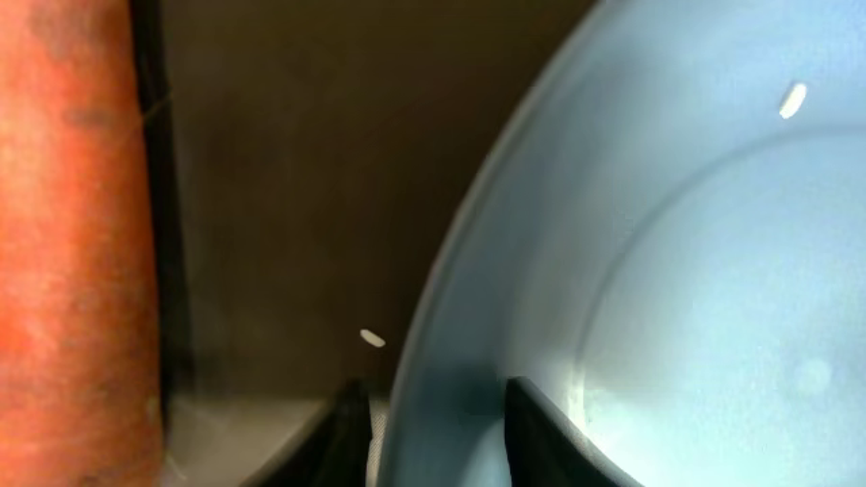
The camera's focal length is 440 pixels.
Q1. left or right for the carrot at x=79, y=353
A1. left

